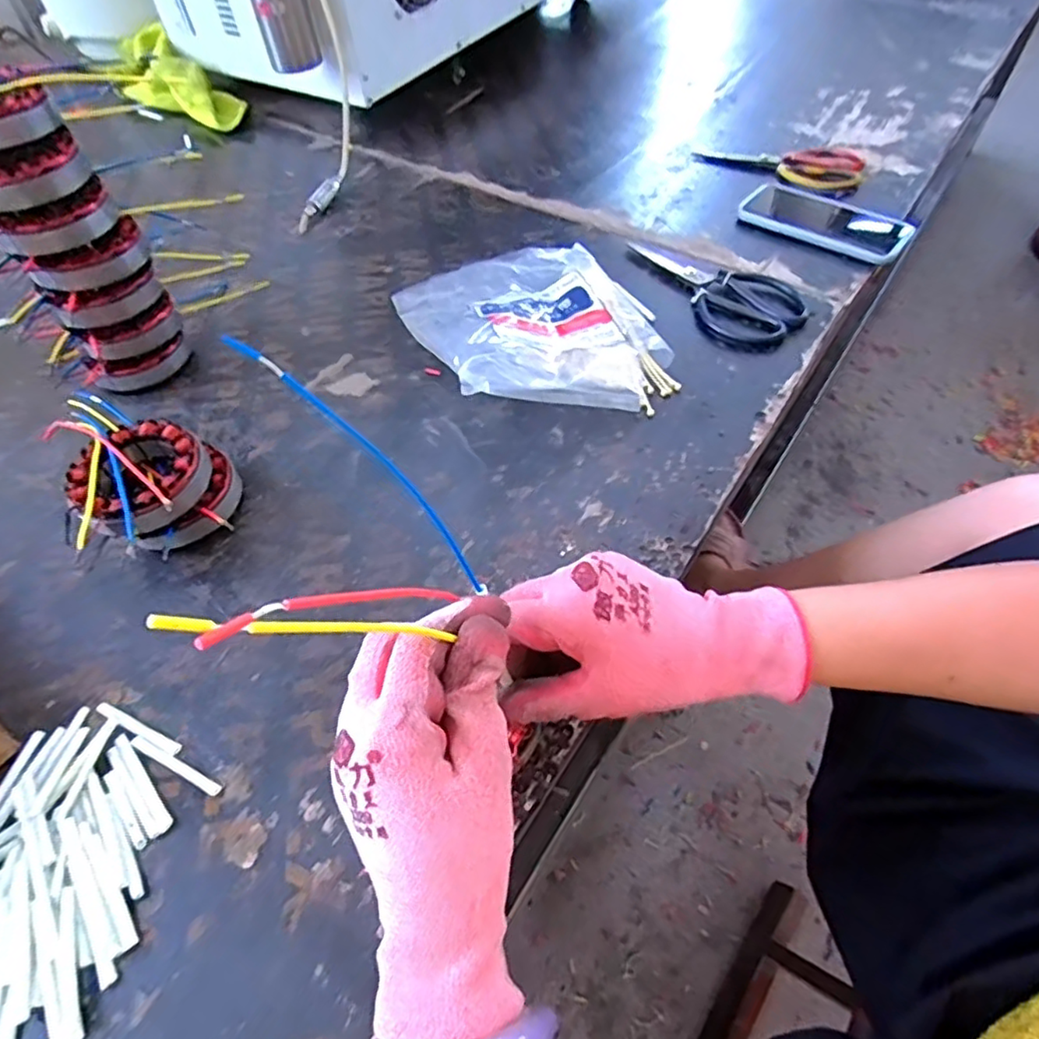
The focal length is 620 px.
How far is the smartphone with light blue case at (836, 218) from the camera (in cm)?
65.8
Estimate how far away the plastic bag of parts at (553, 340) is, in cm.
55.2
